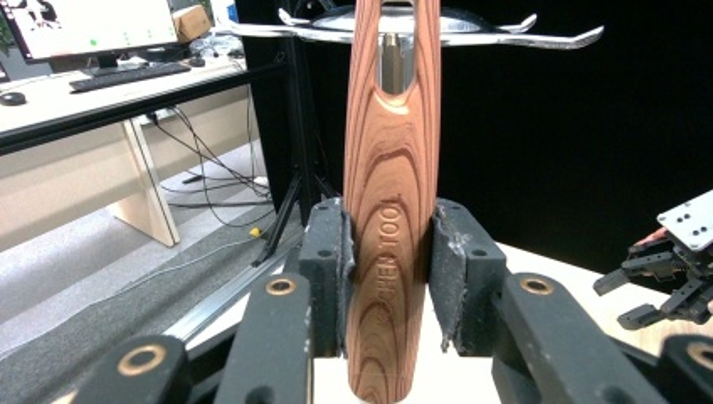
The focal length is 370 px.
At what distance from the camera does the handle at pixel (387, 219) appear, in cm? Roughly 9.3 cm from the viewpoint.
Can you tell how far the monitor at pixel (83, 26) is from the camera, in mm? 1203 mm or so.
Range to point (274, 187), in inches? It's 57.8 in away.
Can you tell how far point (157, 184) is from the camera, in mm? About 1339 mm.
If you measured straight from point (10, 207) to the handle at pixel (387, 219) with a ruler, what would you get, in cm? Roughly 131.9 cm.
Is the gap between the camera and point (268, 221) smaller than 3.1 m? Yes
